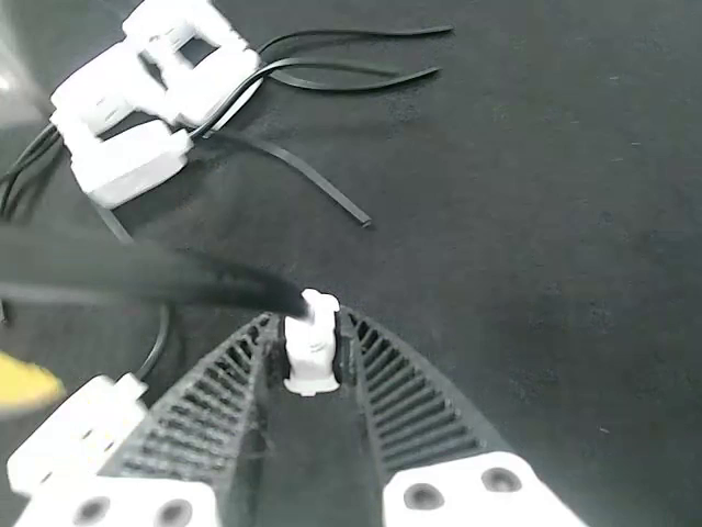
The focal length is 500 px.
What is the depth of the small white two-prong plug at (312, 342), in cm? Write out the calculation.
Physical span ≈ 1.3 cm
Endpoints: (285, 342), (336, 342)
Span in the image = 336 − 285 = 51 px
Distance from the camera = focal length × physical span / span in the image = 500 × 1.3 / 51 = 12.7 cm
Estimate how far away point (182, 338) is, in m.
0.25
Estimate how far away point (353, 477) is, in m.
0.22
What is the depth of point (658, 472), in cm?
20.8
